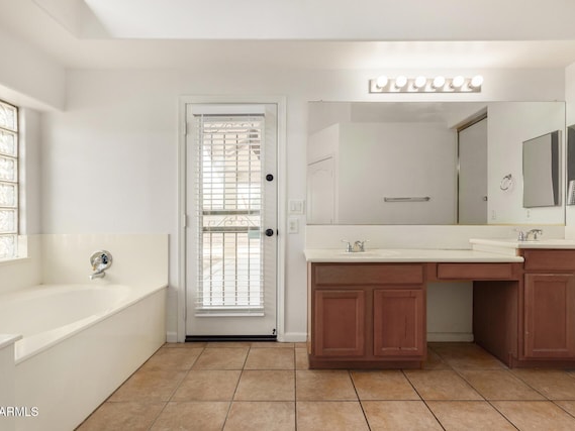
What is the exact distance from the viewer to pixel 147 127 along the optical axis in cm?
287

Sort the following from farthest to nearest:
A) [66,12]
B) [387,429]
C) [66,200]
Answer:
[66,200] → [66,12] → [387,429]

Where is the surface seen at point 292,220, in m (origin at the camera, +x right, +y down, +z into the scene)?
(0.04, 0.04, 2.87)

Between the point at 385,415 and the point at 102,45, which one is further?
the point at 102,45

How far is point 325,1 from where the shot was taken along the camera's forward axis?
236 cm

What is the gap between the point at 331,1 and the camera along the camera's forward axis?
2357mm

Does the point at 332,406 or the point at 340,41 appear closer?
the point at 332,406

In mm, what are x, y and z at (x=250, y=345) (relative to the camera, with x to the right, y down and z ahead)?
(-299, 1045, 2803)

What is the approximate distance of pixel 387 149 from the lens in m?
2.82

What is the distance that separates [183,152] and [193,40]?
0.86 m

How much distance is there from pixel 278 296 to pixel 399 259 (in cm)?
107

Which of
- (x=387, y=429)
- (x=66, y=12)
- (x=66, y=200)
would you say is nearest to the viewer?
(x=387, y=429)

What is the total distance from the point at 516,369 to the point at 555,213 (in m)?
1.29

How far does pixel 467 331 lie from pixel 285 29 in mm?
2748

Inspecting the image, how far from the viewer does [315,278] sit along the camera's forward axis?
2.30 metres

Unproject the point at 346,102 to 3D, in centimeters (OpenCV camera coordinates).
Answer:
(48, -92, 283)

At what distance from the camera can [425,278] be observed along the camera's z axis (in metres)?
2.32

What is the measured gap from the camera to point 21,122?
2.72 metres

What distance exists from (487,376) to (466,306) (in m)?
0.74

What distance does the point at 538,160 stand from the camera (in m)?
2.80

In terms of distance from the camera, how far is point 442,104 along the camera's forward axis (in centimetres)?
281

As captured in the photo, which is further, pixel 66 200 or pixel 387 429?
pixel 66 200

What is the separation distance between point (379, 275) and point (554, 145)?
1868mm
